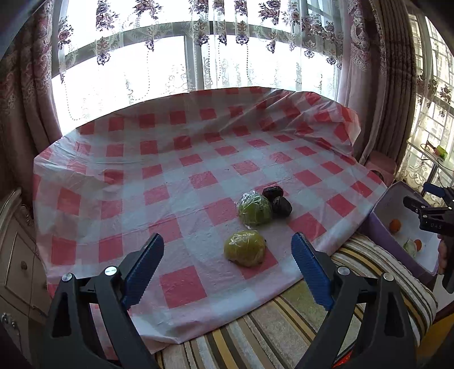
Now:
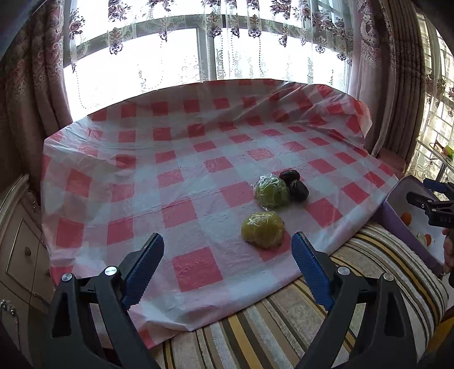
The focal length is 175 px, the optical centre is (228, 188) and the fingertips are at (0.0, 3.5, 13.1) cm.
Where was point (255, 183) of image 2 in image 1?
[238, 201]
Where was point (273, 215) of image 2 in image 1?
[254, 234]
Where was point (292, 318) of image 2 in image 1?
[270, 333]
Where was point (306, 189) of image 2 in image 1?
[289, 205]
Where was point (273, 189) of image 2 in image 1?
[255, 208]
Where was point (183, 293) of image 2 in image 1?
[171, 310]
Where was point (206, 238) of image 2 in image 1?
[191, 257]
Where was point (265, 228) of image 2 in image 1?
[246, 248]
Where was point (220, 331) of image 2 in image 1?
[205, 345]
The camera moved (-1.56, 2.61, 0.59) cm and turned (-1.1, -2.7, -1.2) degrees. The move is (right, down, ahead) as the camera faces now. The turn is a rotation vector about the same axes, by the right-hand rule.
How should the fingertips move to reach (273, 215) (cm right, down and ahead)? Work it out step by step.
Same point in image 1: (254, 234)
Lens distortion: too large to triangulate
Depth by eye ≈ 24.4 cm
Right of the camera ≈ 6.5 cm
Down from the camera ≈ 3.8 cm
Offset = (right, down, depth) − fingertips = (6.5, 3.8, 24.4) − (0.0, 3.5, 13.1) = (6.5, 0.3, 11.3) cm
Between the fingers? no
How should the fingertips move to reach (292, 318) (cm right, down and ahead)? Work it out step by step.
Same point in image 1: (270, 333)
Lens distortion: too large to triangulate
Depth by eye ≈ 13.6 cm
Right of the camera ≈ 6.7 cm
Down from the camera ≈ 13.5 cm
Offset = (right, down, depth) − fingertips = (6.7, 13.5, 13.6) − (0.0, 3.5, 13.1) = (6.7, 10.0, 0.5) cm
Between the fingers? no
